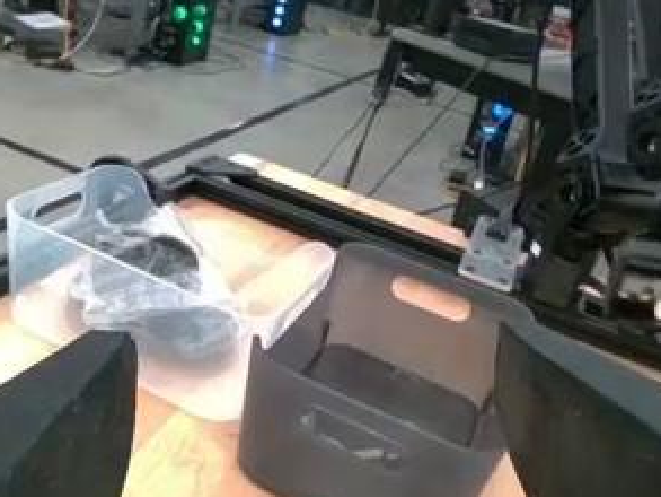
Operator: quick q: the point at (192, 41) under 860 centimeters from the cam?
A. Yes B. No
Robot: A
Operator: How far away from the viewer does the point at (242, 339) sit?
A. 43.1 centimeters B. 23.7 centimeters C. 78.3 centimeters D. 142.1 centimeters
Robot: A
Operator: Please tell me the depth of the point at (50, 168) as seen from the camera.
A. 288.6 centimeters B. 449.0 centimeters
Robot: A
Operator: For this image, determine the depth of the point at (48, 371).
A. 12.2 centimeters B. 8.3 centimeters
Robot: B
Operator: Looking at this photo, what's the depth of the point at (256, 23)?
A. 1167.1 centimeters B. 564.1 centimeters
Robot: B
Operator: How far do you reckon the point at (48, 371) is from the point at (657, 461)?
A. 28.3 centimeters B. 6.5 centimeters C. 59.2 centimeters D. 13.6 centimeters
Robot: B
